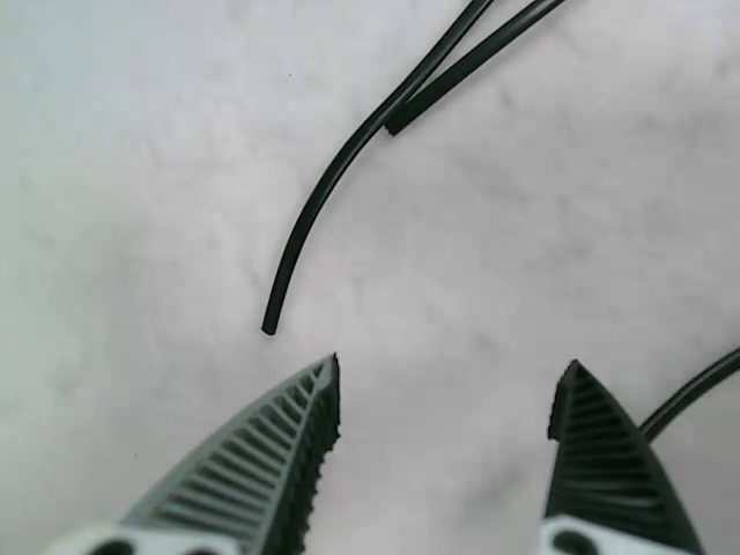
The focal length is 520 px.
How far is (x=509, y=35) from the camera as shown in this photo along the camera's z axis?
134 mm

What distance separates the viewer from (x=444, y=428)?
0.459ft

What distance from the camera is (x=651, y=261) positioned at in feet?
0.430

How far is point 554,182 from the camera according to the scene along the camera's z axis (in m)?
0.136

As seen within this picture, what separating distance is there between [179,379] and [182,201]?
0.052 meters

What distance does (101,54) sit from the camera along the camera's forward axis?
0.523ft

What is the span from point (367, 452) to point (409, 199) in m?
0.070

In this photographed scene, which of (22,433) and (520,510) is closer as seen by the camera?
(520,510)

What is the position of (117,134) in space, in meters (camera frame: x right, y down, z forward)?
(-0.072, -0.041, 0.158)

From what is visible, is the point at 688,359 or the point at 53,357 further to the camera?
the point at 53,357

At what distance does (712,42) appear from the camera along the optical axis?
0.129 meters

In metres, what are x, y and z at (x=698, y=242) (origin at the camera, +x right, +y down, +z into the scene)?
(0.083, -0.007, 0.129)

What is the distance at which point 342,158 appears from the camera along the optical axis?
0.469 feet

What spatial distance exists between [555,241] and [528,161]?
22 millimetres

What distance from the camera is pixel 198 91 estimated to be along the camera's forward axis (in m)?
0.153

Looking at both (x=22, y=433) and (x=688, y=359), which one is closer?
(x=688, y=359)

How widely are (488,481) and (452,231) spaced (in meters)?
0.066

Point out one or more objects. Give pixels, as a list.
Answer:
- black wire (337, 174)
